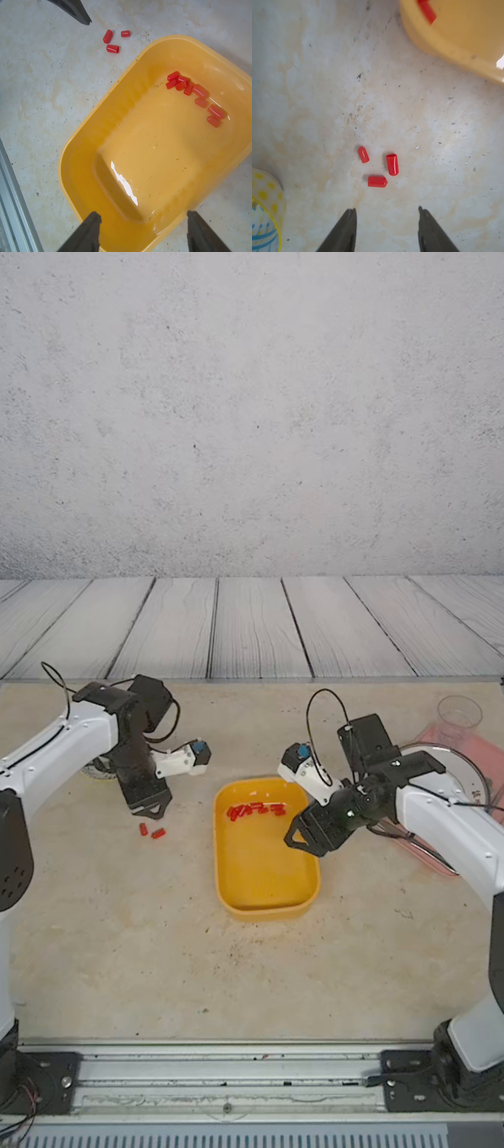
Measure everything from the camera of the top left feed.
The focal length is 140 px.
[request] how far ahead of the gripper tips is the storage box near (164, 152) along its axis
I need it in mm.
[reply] 122
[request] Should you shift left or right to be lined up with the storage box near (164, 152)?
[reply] right
